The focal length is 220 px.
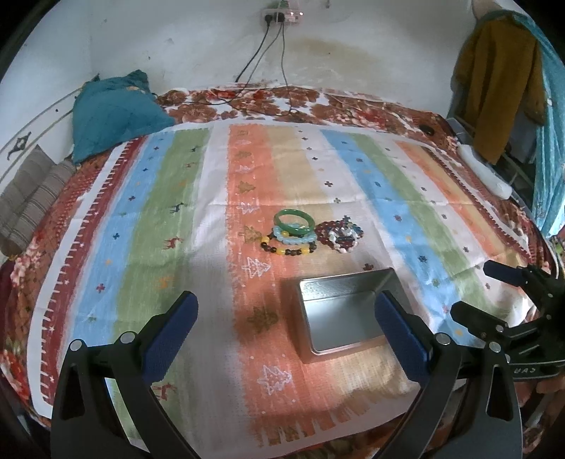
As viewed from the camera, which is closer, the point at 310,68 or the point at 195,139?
the point at 195,139

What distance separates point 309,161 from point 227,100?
0.525 meters

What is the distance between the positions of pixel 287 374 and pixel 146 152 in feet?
2.149

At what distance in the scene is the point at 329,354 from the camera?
206mm

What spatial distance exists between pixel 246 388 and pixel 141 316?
0.174 meters

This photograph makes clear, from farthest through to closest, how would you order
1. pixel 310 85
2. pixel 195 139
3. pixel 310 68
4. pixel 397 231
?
pixel 310 85
pixel 310 68
pixel 195 139
pixel 397 231

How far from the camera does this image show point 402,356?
7.2cm

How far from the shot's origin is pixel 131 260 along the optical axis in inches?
11.78

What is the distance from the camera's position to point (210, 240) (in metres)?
0.345

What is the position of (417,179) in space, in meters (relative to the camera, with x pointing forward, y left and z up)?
(0.590, -0.422, 0.172)

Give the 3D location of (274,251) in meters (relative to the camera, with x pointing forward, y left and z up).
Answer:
(0.346, 0.019, -0.029)

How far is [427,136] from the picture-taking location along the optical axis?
885 mm

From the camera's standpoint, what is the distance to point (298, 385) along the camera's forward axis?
0.216 meters

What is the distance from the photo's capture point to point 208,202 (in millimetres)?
403

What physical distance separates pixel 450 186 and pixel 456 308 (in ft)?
2.393

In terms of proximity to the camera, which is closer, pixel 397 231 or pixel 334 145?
pixel 397 231

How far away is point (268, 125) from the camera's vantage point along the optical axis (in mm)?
676
